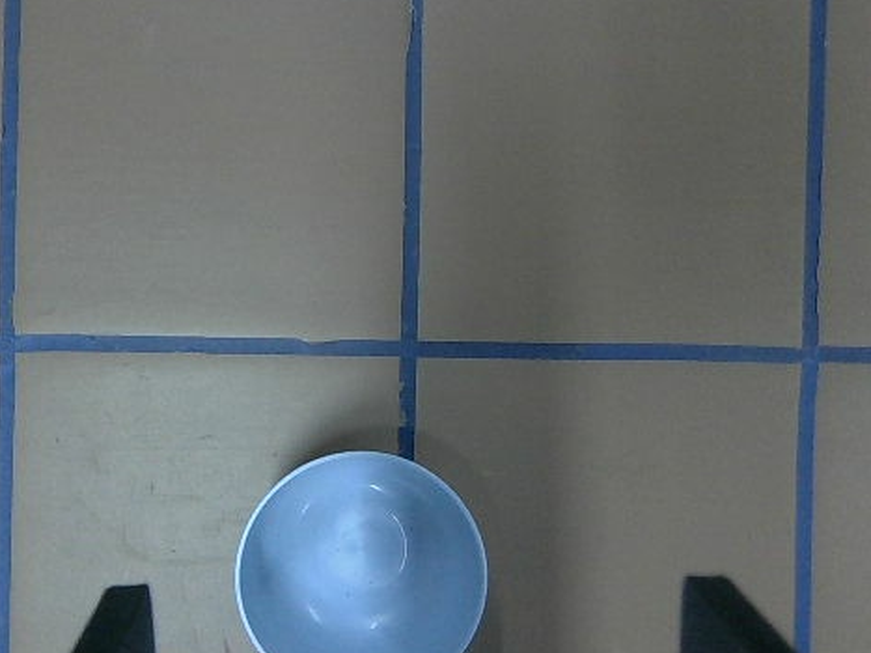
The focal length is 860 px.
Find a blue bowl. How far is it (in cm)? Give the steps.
Location: (362, 569)
Endpoints: (235, 577), (485, 577)
Apparent size = 485 - 235 = 250 px
Physical size ≈ 13.7 cm
Depth = focal length * physical size / apparent size = 860 * 13.7 / 250 = 47.1 cm
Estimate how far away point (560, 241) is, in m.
0.520
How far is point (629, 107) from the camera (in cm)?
52.0
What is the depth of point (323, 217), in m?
0.521
